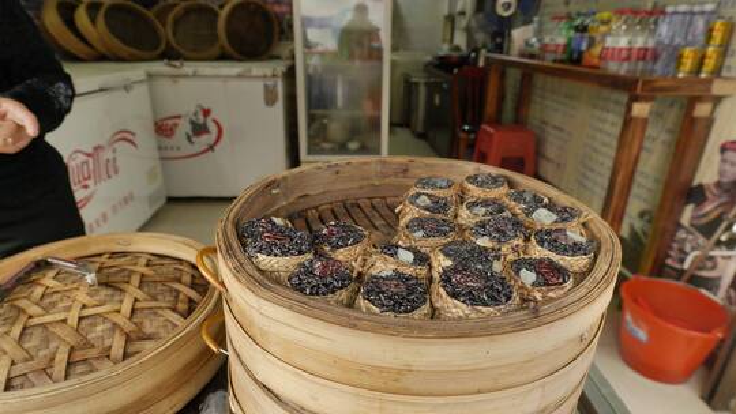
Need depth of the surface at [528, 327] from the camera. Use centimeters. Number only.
55.1
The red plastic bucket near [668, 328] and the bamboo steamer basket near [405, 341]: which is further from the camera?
red plastic bucket
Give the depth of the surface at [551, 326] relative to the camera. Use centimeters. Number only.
56.1
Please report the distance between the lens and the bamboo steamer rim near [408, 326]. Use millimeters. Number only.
545
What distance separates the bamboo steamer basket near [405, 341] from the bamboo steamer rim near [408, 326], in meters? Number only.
0.017
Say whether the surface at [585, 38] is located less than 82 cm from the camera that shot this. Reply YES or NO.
NO.
